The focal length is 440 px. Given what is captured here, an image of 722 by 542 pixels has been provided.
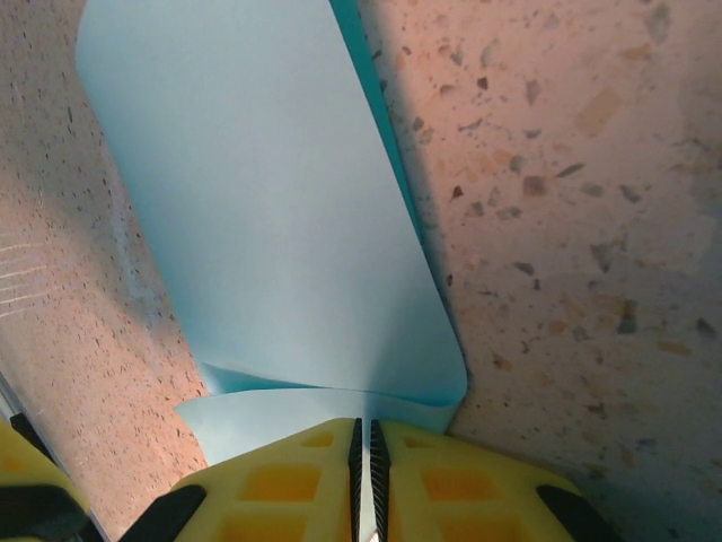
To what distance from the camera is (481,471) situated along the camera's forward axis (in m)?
0.068

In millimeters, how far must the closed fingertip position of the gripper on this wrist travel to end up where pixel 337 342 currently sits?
21

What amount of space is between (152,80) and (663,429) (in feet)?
0.427

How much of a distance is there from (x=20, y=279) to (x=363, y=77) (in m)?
0.310

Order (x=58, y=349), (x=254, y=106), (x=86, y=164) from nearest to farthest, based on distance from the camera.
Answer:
(x=254, y=106), (x=86, y=164), (x=58, y=349)

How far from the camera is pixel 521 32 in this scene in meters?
0.056

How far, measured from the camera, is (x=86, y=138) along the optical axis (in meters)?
0.155

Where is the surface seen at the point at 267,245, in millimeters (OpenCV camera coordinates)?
(-22, -7, 101)

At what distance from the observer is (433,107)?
2.61 inches

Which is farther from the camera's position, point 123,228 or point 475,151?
point 123,228

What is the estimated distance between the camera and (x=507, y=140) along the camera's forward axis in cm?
6.1

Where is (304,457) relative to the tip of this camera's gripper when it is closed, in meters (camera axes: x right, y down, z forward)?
(-0.011, -0.005, -0.022)

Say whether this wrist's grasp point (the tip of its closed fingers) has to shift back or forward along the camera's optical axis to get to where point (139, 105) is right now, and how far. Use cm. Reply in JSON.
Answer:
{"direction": "forward", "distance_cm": 2.9}

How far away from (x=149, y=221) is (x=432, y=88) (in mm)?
106

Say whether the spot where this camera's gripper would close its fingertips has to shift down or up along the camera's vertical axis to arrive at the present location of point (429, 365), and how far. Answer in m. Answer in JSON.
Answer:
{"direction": "up", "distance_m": 0.019}

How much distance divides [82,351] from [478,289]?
23.4 cm

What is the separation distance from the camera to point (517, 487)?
0.062m

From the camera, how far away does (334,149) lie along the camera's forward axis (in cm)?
8.0

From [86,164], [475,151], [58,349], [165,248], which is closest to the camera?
[475,151]

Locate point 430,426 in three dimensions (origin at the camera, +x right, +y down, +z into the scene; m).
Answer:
(0.013, 0.028, 0.083)

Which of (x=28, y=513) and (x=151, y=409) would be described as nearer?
(x=28, y=513)

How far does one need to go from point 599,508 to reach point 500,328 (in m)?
0.031

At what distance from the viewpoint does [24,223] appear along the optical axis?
241 mm

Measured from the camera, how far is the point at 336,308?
9.1 centimetres

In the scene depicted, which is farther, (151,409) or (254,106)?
(151,409)

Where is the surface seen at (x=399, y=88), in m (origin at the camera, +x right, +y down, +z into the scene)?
(0.006, -0.029, 0.069)

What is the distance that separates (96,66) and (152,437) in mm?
148
